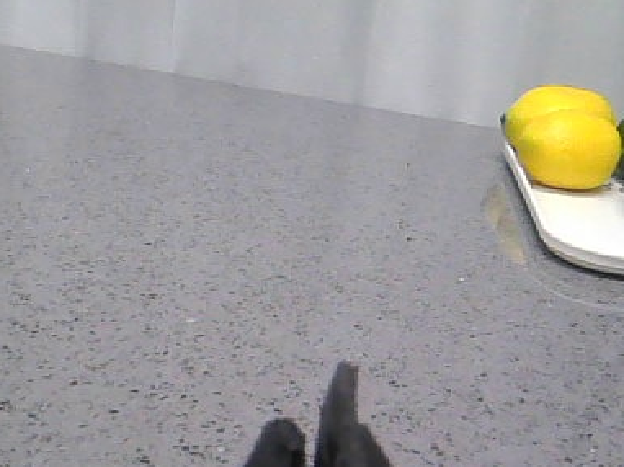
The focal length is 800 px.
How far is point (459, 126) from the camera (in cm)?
73.0
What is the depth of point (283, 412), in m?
0.276
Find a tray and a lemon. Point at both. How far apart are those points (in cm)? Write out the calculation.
Tray: pixel (608, 231), depth ≈ 50.1 cm
Lemon: pixel (569, 149), depth ≈ 54.1 cm
Gap across the image ≈ 5.9 cm
Depth gap = 54.1 − 50.1 = 4.0 cm
Distance = √(gap across the image² + depth gap²) = √(5.9² + 4.0²) = 7.1 cm
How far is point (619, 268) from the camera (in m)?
0.427
